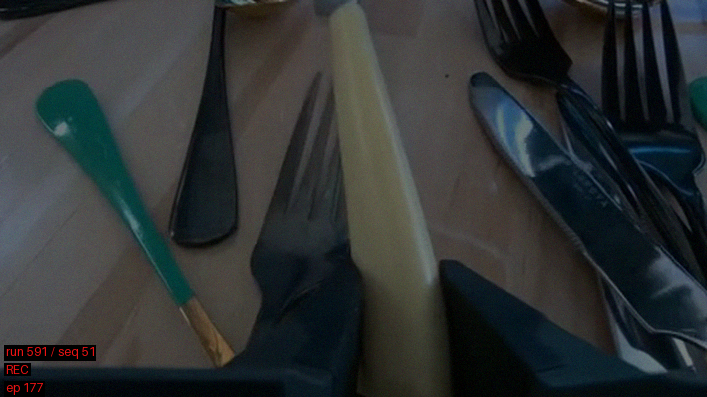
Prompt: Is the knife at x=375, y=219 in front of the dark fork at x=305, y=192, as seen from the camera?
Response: yes

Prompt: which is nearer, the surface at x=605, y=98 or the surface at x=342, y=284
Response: surface at x=342, y=284

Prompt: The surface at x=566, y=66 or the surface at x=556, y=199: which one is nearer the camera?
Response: surface at x=556, y=199

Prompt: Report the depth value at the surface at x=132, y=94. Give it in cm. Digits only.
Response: 15.2

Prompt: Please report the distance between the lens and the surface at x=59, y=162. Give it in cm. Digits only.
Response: 13.6

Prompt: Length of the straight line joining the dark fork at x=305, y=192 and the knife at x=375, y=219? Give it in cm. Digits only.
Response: 3.0

